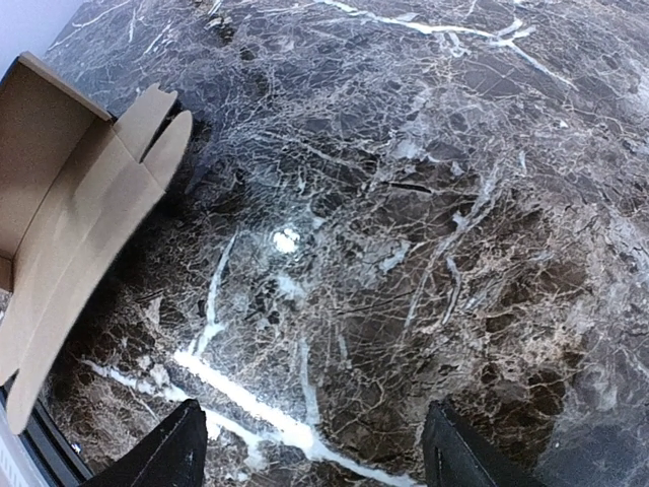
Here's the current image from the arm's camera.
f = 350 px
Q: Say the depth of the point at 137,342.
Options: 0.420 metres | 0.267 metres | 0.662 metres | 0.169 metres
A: 0.169 metres
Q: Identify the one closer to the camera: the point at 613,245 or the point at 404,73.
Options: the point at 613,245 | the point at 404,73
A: the point at 613,245
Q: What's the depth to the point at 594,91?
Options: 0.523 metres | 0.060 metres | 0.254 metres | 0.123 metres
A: 0.123 metres
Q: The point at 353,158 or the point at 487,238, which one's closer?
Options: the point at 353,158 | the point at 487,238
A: the point at 487,238
